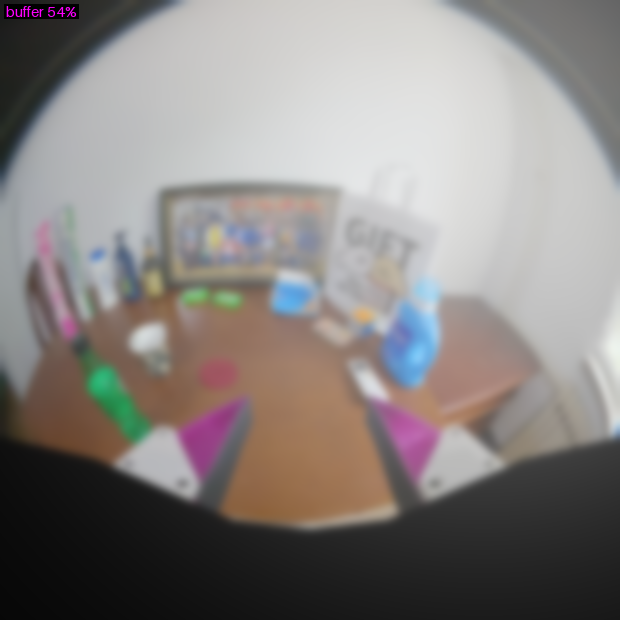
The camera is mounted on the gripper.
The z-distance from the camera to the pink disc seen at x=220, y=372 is 507mm.
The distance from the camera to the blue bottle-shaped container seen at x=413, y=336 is 484mm.
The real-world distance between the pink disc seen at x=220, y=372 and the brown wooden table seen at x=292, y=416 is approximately 192mm.
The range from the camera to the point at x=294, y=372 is 539mm.
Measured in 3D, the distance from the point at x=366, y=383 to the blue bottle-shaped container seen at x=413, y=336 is 145mm.
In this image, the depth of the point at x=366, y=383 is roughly 506mm.
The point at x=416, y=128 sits 647mm from the camera.
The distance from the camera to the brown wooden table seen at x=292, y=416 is 441mm.
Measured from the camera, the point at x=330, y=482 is 330mm away.
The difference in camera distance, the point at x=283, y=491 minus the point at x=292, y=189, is -395mm.
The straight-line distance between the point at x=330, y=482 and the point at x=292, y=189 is 779mm.
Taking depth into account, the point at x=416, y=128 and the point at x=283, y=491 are 1125mm apart.
